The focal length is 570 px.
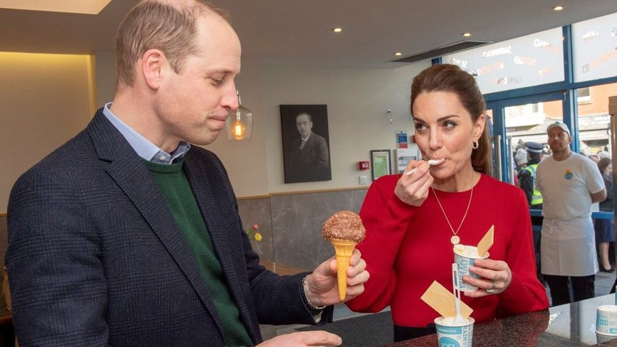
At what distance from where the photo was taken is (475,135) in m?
2.10

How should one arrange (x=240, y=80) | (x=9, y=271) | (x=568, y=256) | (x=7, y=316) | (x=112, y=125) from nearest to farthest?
(x=9, y=271)
(x=112, y=125)
(x=7, y=316)
(x=568, y=256)
(x=240, y=80)

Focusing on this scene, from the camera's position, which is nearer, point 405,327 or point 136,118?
point 136,118

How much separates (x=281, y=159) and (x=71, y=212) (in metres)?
6.90

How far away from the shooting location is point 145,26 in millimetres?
1346

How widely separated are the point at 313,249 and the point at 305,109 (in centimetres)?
199

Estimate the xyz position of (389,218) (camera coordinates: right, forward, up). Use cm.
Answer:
(27, 190, -15)

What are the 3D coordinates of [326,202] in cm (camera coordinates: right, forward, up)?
(25, 830, -42)

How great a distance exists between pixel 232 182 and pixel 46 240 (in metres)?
6.34

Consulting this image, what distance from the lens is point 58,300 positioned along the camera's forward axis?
111 centimetres

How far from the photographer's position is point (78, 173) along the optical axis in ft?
4.04

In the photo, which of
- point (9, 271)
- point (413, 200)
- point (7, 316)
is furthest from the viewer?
point (7, 316)

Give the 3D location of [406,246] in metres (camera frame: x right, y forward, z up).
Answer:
(0.35, 2.02, -0.26)

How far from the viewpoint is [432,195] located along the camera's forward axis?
6.97 feet

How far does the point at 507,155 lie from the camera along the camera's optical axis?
809cm

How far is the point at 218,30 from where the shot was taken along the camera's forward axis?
1.36 m

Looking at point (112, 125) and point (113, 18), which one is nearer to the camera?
point (112, 125)

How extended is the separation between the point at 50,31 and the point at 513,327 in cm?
524

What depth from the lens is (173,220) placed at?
4.42ft

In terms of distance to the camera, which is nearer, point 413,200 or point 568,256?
point 413,200

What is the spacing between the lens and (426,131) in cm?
202

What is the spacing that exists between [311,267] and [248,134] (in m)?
2.46

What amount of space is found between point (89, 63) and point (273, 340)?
6.42 meters
